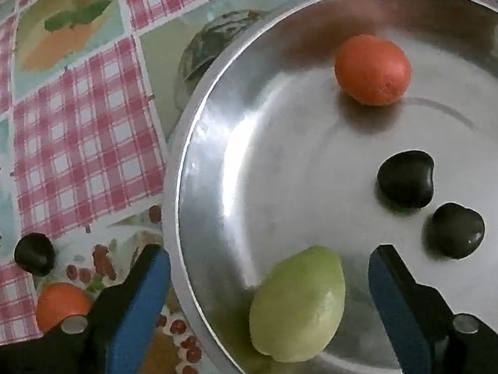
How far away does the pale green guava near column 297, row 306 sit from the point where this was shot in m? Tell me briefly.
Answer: Close to 0.141 m.
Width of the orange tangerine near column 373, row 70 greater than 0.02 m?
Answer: Yes.
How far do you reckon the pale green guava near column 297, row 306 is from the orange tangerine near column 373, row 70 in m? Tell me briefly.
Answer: Looks like 0.112 m.
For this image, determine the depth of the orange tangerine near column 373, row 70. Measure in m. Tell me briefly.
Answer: Maybe 0.170 m.
